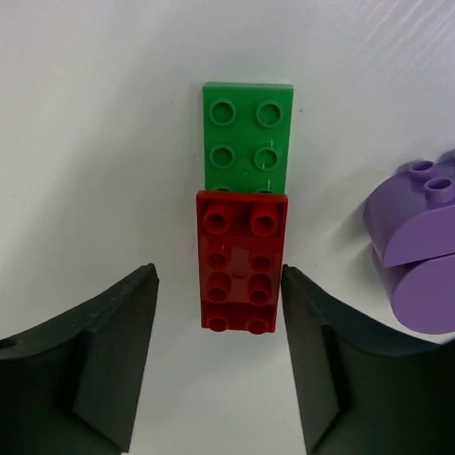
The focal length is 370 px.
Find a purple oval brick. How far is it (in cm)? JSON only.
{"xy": [415, 222], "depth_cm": 12.4}
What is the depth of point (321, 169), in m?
0.15
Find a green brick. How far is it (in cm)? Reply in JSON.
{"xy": [246, 116], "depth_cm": 12.9}
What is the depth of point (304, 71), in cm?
13.0
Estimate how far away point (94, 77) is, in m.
0.14
